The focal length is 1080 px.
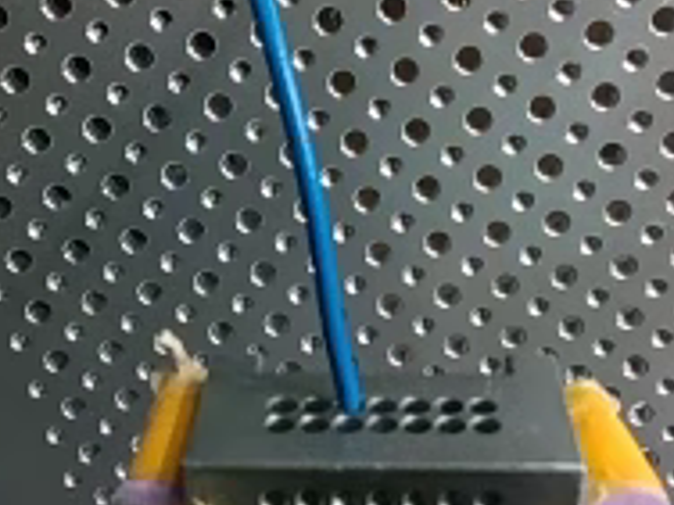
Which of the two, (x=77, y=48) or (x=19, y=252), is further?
(x=19, y=252)

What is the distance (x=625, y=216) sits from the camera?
0.355 metres

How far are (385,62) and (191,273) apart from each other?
9.9 cm

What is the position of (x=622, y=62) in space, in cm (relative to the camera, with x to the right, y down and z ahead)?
(8.8, -5.9, 33.1)

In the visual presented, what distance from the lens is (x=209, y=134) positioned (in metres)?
0.347

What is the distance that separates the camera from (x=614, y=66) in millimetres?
332

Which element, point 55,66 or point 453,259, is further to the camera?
point 453,259

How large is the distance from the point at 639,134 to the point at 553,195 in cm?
3.3

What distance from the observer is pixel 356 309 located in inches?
14.65

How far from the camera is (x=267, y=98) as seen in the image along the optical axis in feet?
1.122

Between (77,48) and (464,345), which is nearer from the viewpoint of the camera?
(77,48)

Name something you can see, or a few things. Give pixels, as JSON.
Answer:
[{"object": "blue cable", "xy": [299, 130]}, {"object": "black connector", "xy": [378, 467]}]

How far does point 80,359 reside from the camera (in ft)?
1.262

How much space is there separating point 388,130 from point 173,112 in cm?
6.9

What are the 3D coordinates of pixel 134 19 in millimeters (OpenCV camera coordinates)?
(-62, -71, 332)

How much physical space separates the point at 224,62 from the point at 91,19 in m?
0.042

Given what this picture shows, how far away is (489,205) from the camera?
13.90 inches

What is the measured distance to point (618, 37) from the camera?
328 mm
